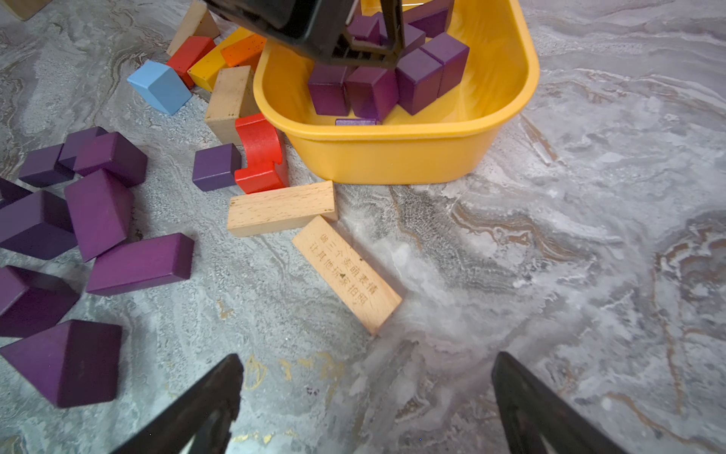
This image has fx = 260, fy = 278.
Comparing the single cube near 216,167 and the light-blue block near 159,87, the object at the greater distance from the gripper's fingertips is the light-blue block.
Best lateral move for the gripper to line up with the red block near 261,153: left.
